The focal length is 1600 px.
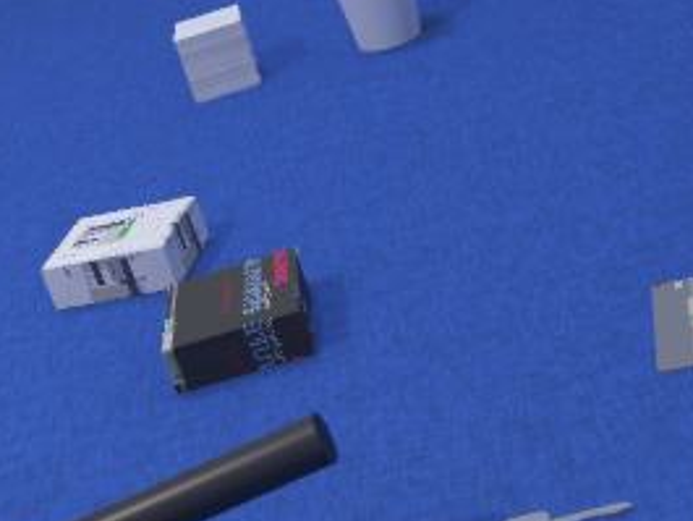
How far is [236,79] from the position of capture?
131.8cm

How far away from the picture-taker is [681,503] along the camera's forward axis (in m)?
0.635

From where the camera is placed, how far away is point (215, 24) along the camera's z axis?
1.309 meters

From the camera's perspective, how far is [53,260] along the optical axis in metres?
1.003

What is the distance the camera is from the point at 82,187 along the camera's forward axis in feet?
3.988

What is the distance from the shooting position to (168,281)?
98.2 centimetres

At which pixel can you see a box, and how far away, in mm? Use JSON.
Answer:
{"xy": [126, 252], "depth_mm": 979}

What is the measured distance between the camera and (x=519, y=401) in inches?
29.23
